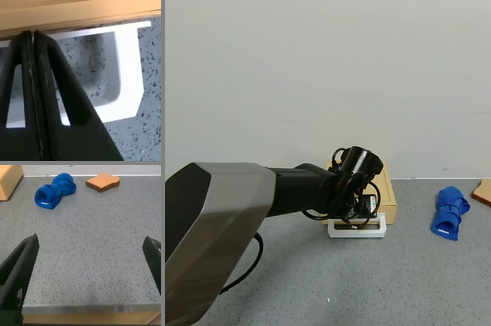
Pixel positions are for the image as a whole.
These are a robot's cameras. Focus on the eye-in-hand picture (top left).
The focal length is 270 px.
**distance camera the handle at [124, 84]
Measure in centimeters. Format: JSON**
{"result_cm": 16.9}

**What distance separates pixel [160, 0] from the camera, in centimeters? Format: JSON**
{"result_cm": 12.9}

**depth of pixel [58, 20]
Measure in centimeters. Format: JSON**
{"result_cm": 11.2}

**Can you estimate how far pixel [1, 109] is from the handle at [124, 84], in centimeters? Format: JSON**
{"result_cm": 10.0}

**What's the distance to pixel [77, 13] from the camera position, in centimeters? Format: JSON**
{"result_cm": 11.5}

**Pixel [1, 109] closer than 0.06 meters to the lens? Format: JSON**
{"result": false}

